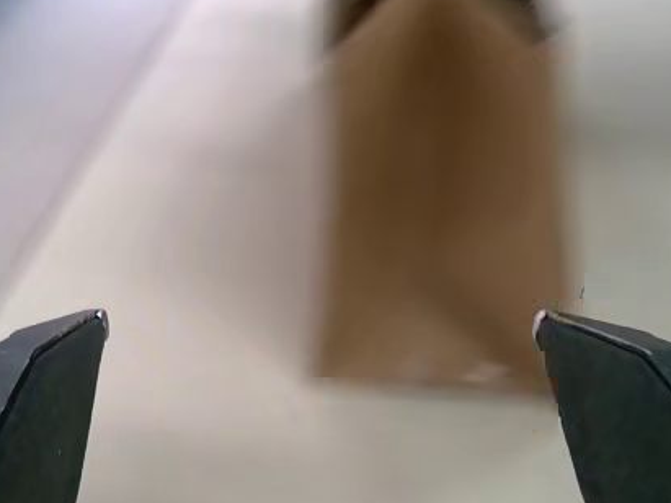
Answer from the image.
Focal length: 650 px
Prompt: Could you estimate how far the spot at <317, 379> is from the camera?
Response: 22.4 centimeters

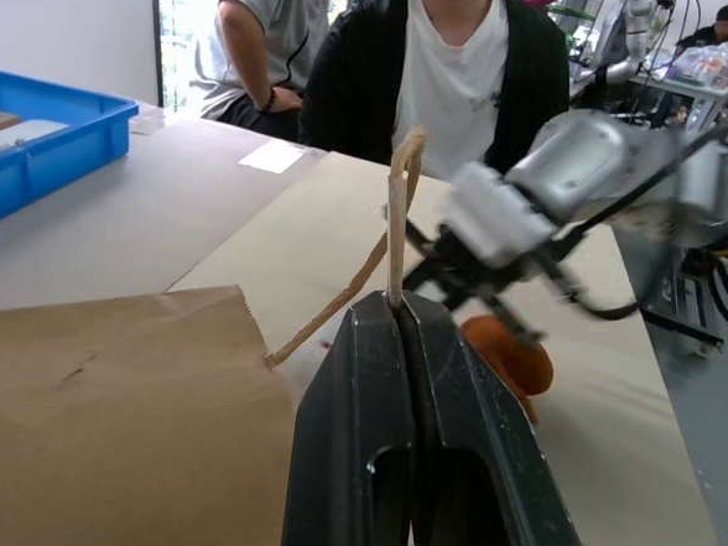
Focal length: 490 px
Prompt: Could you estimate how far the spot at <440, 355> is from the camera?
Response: 7.0 centimeters

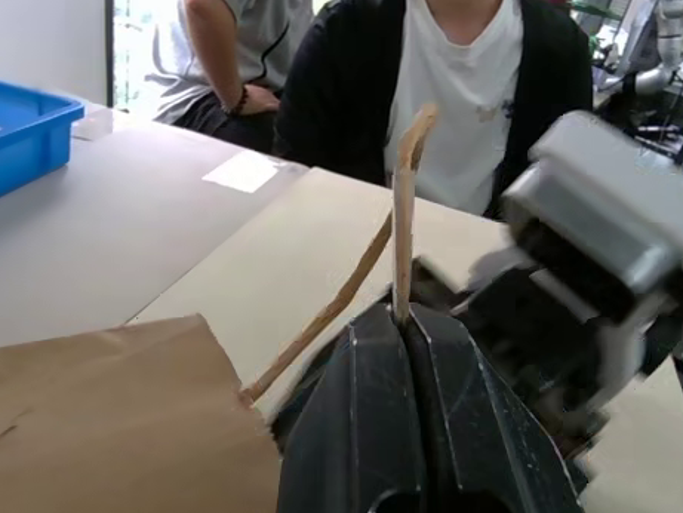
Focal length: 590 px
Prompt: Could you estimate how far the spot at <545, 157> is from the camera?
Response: 15.7 centimeters

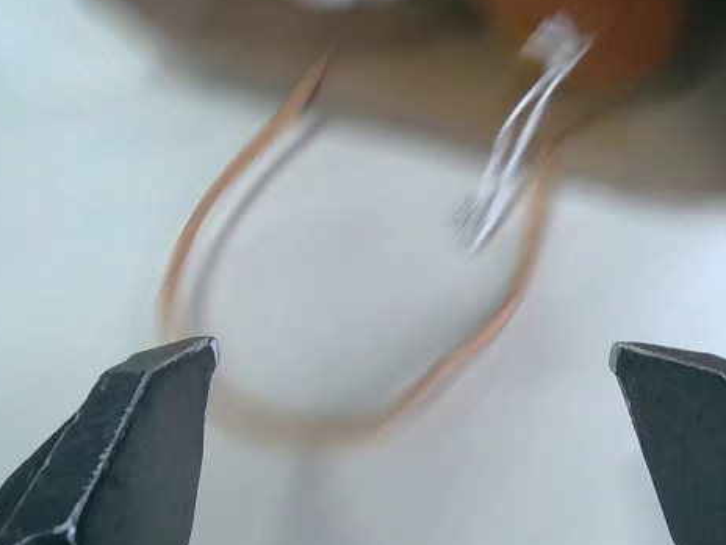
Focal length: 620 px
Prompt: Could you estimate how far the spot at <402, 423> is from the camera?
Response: 14.1 centimeters

